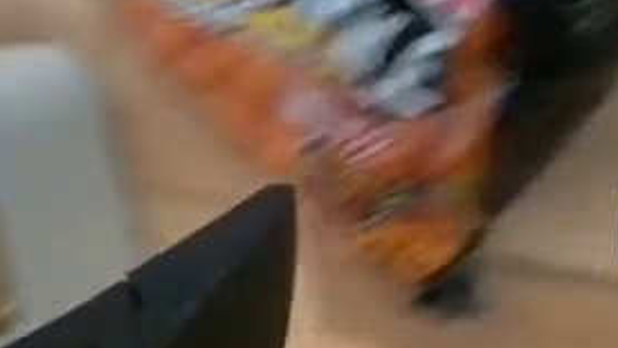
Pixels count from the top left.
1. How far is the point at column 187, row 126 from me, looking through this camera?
244 millimeters.
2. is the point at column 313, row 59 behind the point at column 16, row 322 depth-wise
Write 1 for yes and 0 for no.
0
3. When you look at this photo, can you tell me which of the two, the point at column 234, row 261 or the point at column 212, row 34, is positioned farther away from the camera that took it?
The point at column 212, row 34.
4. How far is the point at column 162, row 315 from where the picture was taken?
71 millimeters.
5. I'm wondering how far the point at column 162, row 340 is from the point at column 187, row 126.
182 millimeters.
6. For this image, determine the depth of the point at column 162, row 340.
66 millimeters.
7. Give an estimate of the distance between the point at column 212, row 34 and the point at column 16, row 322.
113 millimeters.
